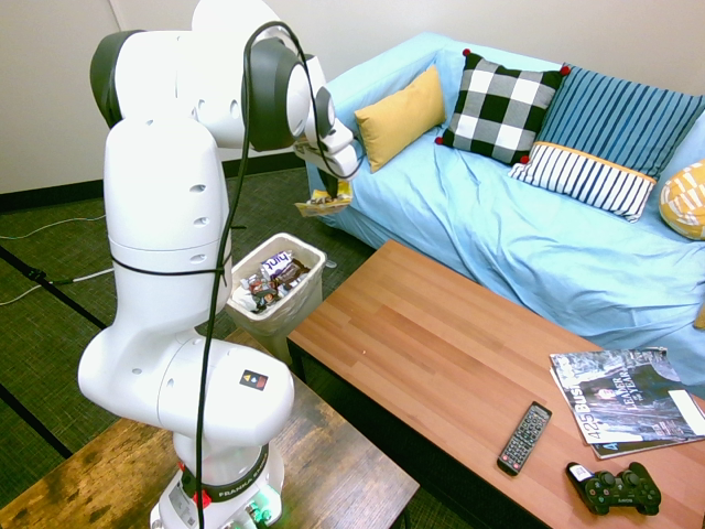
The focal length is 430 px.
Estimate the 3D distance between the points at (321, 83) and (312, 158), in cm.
20.3
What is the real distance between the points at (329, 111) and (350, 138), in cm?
11.7
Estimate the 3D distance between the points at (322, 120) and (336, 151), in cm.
11.6
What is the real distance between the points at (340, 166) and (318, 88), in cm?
17.0
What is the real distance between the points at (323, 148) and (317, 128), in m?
0.112
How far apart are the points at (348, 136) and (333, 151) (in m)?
0.049
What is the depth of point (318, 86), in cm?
81.3
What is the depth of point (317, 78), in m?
0.820
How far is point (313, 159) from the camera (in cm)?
100.4
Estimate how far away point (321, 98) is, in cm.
78.4
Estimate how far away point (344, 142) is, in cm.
89.7
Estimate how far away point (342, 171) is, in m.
0.926
